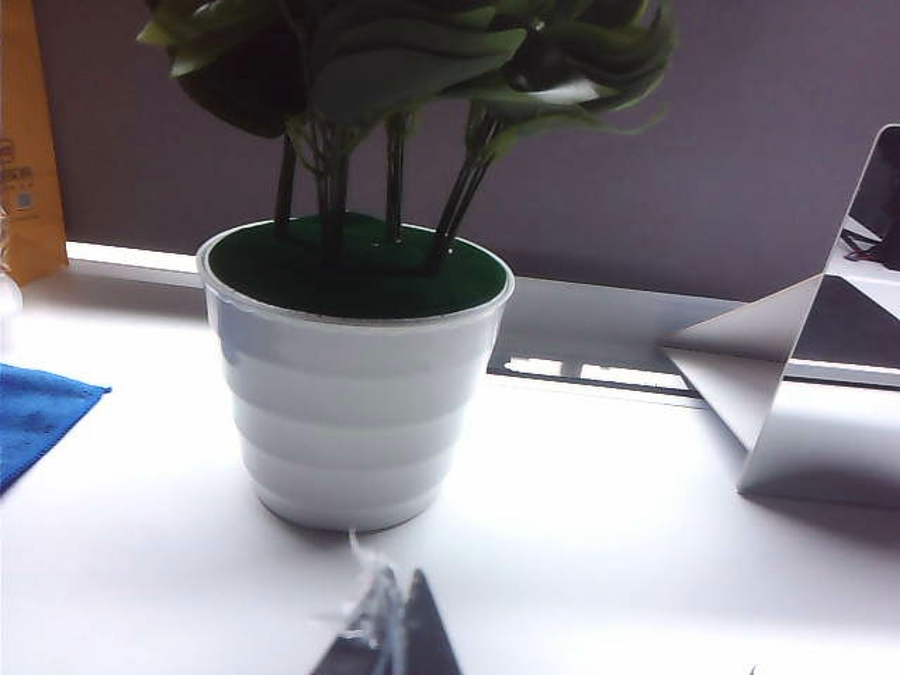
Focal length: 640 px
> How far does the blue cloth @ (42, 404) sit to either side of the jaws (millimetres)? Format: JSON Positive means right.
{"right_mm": -258}
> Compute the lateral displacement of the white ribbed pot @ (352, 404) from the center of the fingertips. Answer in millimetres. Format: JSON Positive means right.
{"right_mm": -42}
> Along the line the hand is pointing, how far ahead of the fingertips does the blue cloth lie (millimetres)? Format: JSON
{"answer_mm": 267}
